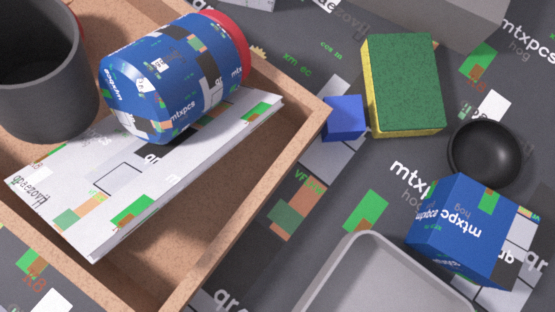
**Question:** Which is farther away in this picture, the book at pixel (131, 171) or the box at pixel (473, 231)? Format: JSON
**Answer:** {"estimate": "box"}

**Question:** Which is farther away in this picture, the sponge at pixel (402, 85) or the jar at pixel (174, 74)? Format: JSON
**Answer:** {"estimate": "sponge"}

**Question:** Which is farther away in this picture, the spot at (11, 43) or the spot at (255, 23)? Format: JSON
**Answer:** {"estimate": "spot at (255, 23)"}

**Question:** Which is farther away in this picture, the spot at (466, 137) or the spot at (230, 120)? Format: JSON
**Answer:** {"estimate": "spot at (466, 137)"}

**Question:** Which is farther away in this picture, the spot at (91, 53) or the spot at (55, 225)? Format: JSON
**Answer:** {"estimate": "spot at (91, 53)"}

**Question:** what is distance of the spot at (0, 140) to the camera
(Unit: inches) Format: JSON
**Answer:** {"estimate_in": 16}

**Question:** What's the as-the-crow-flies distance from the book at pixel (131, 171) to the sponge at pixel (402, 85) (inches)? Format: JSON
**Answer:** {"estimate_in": 12}

